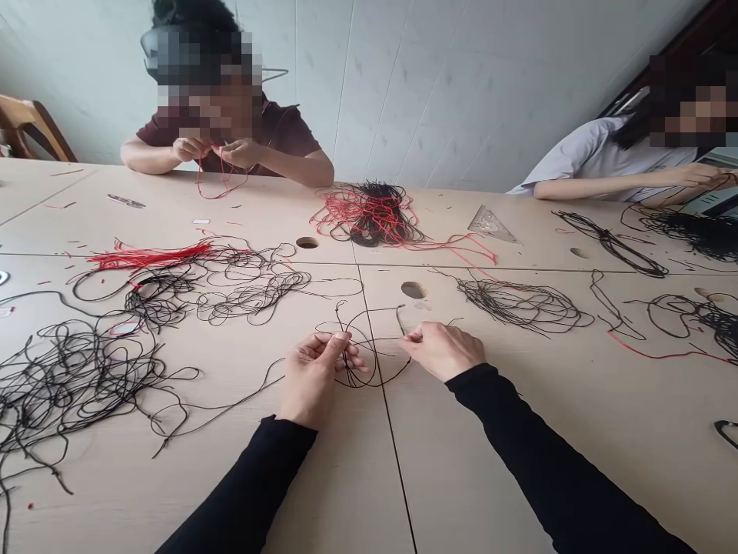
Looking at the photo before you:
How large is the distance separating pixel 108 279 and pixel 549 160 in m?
1.334

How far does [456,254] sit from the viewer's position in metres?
0.598

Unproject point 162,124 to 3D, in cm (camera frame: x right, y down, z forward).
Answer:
(-44.2, -43.5, 46.8)

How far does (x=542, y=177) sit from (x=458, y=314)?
2.876 ft

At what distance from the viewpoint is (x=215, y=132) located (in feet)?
2.331

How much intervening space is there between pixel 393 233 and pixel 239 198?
431mm

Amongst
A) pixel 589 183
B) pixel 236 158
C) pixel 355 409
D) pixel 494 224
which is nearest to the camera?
pixel 355 409

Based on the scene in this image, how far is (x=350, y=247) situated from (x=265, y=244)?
185 millimetres

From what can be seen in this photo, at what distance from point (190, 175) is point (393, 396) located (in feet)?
2.919

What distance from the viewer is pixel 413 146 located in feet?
5.385

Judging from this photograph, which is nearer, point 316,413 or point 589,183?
point 316,413

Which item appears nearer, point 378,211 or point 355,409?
point 355,409

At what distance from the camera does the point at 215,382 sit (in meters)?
0.280

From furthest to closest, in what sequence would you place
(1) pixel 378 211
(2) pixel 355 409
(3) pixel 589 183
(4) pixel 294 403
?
(3) pixel 589 183, (1) pixel 378 211, (2) pixel 355 409, (4) pixel 294 403

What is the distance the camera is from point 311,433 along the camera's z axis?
0.245 meters

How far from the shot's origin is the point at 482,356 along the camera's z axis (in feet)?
1.000

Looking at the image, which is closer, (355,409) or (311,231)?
(355,409)

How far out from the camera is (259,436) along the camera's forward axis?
218 mm

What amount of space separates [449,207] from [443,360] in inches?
26.50

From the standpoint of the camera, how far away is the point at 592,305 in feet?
1.823

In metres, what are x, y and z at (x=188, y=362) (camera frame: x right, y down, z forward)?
(-0.237, 0.149, 0.289)

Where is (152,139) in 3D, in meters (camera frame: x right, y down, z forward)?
(-0.559, -0.471, 0.559)

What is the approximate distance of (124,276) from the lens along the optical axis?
1.203ft
